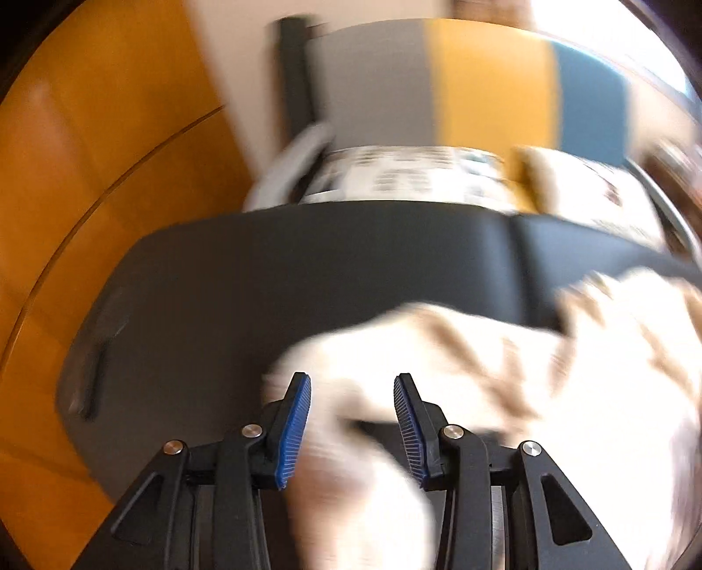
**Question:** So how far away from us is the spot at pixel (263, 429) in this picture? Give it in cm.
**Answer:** 8.0 cm

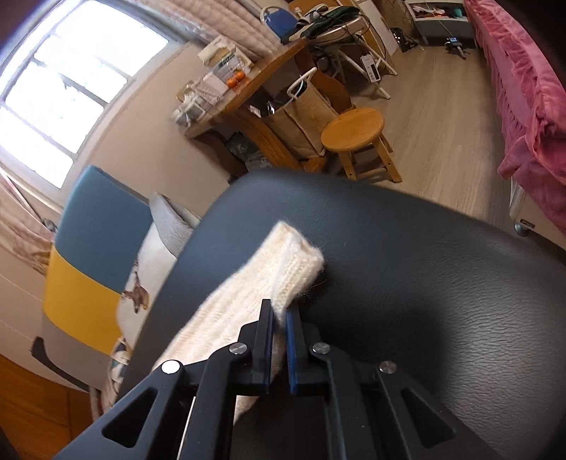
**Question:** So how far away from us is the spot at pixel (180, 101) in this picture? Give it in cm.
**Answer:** 83.4 cm

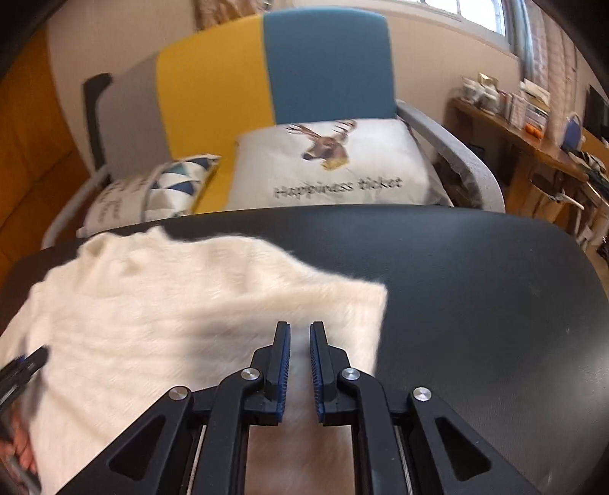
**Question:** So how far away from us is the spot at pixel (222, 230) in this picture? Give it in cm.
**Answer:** 24.4 cm

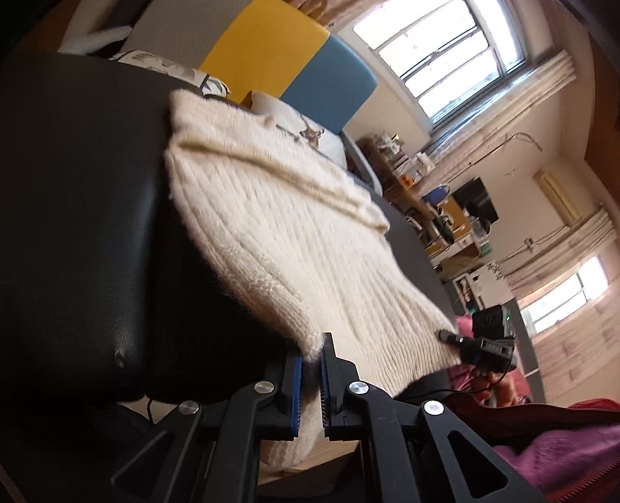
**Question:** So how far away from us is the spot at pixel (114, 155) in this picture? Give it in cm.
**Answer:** 19.7 cm

